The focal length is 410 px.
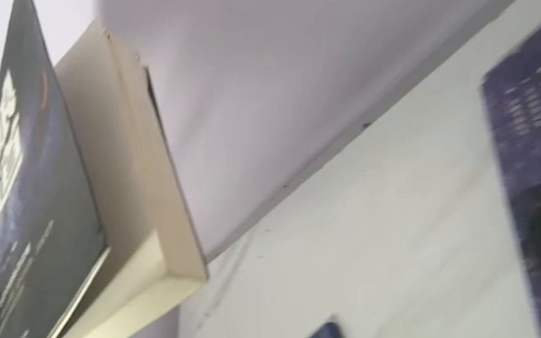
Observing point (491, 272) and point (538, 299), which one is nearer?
point (538, 299)

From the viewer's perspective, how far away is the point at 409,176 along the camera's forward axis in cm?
34.3

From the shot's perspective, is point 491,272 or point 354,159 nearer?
point 491,272

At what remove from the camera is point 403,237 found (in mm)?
332

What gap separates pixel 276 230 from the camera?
19.55 inches

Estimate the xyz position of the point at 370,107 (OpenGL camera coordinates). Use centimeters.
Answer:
(8.1, 4.9, -43.3)

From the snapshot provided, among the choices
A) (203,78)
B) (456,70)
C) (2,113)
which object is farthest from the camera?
(203,78)

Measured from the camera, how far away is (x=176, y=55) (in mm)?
362

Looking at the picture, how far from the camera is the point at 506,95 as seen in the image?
0.280 meters

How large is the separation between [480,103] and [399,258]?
10.2 centimetres

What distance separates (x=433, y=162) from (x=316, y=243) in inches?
5.27

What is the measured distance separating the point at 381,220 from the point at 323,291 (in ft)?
0.277

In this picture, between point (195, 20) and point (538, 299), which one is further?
point (195, 20)

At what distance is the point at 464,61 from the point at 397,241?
0.117 m

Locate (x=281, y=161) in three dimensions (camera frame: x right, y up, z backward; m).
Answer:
(0.007, 0.007, -0.509)

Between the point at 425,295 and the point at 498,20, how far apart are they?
163 millimetres

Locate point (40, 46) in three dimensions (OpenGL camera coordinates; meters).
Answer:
(-0.099, 0.052, -0.168)

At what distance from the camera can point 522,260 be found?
248mm

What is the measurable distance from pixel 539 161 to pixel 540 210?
0.023 m

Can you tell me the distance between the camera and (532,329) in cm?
24.7

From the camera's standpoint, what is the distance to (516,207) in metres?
0.259

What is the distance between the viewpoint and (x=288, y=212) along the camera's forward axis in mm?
486

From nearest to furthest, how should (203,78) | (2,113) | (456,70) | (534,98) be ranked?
(2,113)
(534,98)
(456,70)
(203,78)
